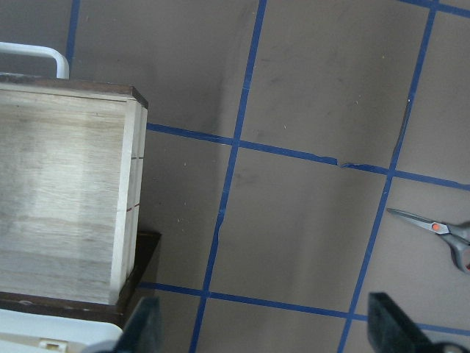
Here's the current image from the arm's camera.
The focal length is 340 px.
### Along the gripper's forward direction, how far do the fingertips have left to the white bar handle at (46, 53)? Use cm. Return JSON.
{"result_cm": 19.7}

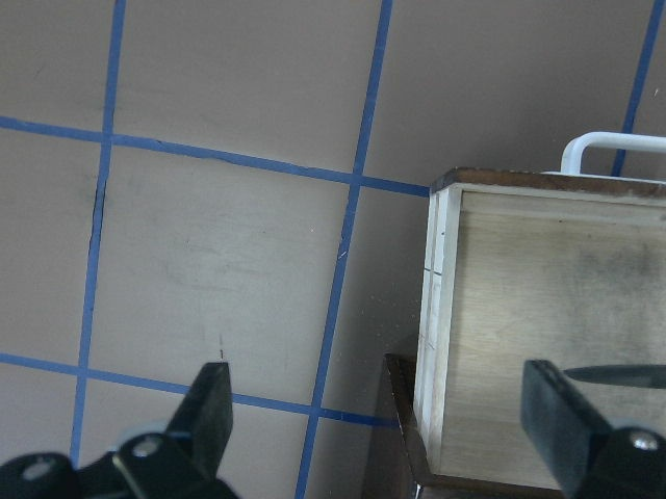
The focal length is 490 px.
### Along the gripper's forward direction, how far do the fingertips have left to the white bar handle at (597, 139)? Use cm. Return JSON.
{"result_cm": 22.8}

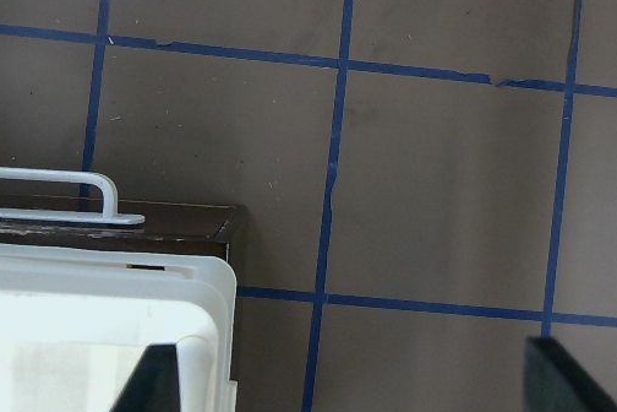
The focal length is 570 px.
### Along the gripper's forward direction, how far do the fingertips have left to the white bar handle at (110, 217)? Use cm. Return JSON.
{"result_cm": 24.6}

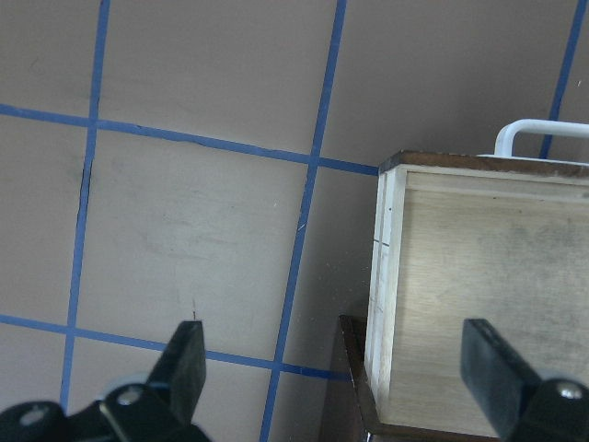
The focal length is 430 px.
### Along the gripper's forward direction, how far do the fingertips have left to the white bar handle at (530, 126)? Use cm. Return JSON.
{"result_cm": 22.3}

